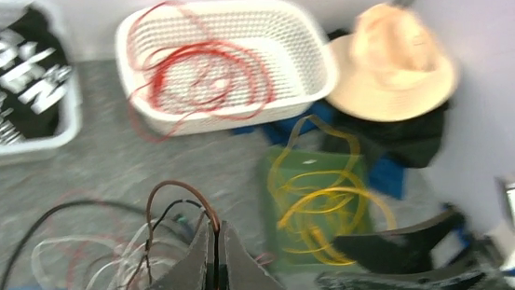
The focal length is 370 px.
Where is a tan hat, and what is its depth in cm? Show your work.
Location: (398, 74)
Endpoints: (351, 34), (422, 113)
Size in the image = √((422 - 351)² + (113 - 34)²) = 106 px
Actual size ≈ 20.0 cm
Depth = focal length × actual size / size in the image = 370 × 20.0 / 106 = 69.8 cm
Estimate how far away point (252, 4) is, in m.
0.674
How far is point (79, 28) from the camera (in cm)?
62.8
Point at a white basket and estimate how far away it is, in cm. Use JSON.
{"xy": [271, 27], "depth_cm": 71.9}
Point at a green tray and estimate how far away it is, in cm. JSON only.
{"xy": [298, 162], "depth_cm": 65.8}
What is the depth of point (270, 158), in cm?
60.7
